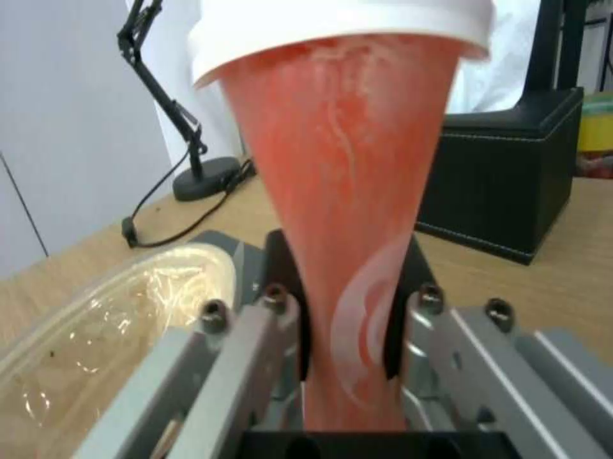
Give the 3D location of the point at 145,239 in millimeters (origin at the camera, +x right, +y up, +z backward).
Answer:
(-236, -10, -452)

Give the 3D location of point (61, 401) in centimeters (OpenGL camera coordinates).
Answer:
(-15.8, -8.3, -19.9)

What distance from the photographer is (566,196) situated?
0.320 meters

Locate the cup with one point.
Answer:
(345,222)

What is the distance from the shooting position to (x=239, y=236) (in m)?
0.405

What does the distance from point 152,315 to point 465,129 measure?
0.297 metres

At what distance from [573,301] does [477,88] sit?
183 millimetres

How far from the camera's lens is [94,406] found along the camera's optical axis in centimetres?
20.6

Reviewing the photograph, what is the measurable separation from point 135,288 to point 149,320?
22mm

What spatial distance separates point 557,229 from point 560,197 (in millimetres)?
31

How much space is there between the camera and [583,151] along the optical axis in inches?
22.17

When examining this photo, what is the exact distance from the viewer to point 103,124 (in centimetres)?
91.3

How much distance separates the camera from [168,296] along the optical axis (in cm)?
24.5

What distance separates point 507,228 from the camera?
0.285 meters

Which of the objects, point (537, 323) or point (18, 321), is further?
point (18, 321)

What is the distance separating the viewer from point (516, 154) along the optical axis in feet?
0.858

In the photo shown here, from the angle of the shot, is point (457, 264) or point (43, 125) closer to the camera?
point (457, 264)

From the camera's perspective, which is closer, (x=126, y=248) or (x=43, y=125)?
(x=126, y=248)
